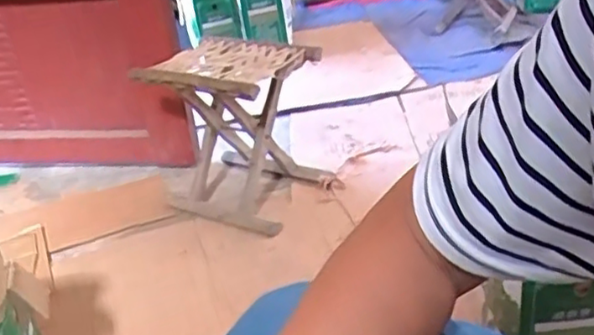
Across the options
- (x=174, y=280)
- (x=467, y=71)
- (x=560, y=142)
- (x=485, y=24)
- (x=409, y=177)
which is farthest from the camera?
(x=485, y=24)

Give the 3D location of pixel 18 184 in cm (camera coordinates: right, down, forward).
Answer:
(-71.3, 4.3, 167.3)

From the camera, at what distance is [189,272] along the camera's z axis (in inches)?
49.45

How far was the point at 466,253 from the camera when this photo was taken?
0.365m

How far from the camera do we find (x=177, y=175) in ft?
5.276

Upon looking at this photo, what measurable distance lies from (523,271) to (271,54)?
105.2cm

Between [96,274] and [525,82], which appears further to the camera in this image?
[96,274]

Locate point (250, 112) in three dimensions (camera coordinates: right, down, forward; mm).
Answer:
(-98, -115, 1376)

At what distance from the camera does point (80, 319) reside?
1.132 m

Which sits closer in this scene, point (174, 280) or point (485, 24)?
point (174, 280)

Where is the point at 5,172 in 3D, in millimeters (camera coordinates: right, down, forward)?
(-781, 13, 1754)

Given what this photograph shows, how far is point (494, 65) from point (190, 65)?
1.170m

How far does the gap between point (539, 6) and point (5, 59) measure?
1861mm

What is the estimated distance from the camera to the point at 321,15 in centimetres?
277.7

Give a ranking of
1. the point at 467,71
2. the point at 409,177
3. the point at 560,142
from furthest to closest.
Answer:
the point at 467,71, the point at 409,177, the point at 560,142

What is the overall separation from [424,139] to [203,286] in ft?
2.431

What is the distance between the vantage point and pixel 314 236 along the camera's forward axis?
1365mm

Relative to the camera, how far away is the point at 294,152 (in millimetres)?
1690

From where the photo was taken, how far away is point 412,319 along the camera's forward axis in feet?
1.206

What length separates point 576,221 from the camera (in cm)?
32.3

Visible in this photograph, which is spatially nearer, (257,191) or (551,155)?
(551,155)

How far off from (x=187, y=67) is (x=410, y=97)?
72.6 cm

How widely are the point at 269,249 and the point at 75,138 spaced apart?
2.163 feet
